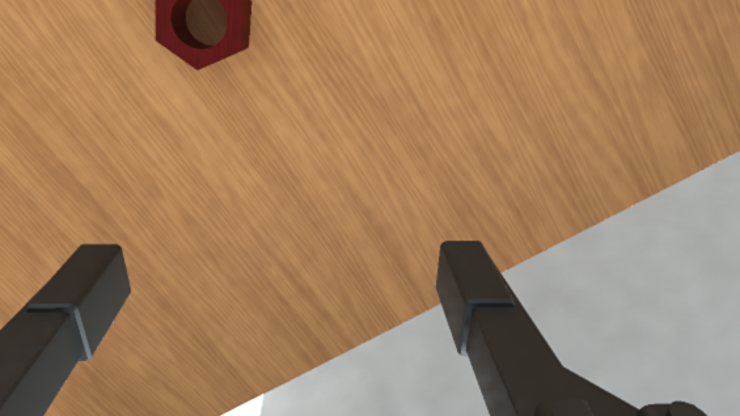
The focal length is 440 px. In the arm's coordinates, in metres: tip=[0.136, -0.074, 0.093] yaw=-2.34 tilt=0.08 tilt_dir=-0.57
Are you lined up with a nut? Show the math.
Nut: at (177, 25)
Going straight down, the gripper lands at: (313, 117)
Gap right in the image: about -0.061 m
Gap up in the image: about 0.047 m
Image right, in the arm's axes = (cos(yaw), sin(yaw)) = (cos(-2.34), sin(-2.34)) = (-0.696, -0.718)
Image up, in the arm's axes = (-sin(yaw), cos(yaw)) = (0.718, -0.696)
Move = gap right * image right + gap up * image up = -0.061 * (-0.696, -0.718) + 0.047 * (0.718, -0.696) = (0.076, 0.011) m
Goal = tip + move = (0.136, -0.074) + (0.076, 0.011) = (0.212, -0.063) m
Distance to move = sqrt(0.076^2 + 0.011^2) = 0.077 m
Lined up (within 0.02 m)? 0.077 >= 0.02, so no
